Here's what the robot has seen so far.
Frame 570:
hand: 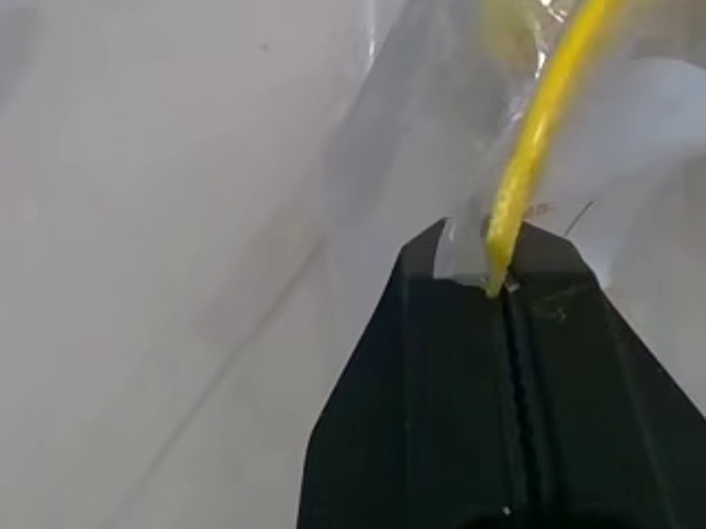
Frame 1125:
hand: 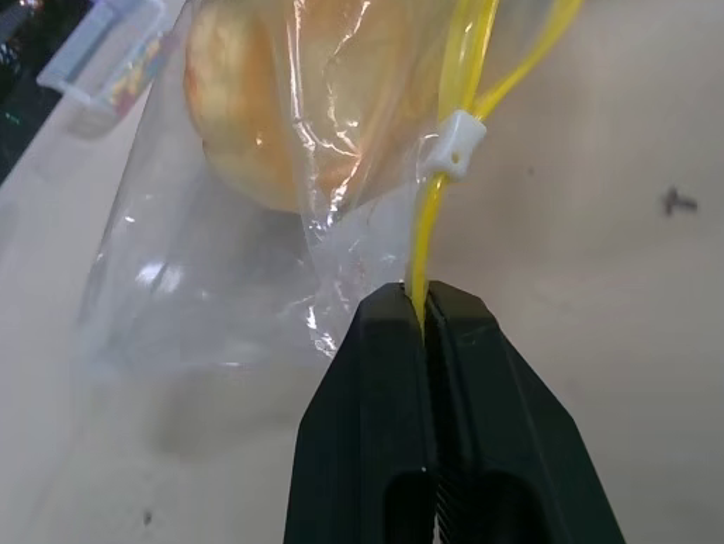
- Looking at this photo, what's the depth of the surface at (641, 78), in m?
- 0.159 m
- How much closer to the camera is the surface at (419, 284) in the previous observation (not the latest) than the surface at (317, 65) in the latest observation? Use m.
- 0.054 m
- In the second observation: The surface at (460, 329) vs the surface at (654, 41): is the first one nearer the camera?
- Yes
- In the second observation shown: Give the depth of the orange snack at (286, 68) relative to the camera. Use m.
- 0.130 m
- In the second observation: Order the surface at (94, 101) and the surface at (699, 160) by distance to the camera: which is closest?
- The surface at (699, 160)
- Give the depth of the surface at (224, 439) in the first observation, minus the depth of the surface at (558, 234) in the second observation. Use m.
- 0.076 m
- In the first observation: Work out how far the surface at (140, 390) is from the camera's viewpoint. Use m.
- 0.254 m
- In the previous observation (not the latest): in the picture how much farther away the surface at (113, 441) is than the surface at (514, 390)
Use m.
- 0.181 m
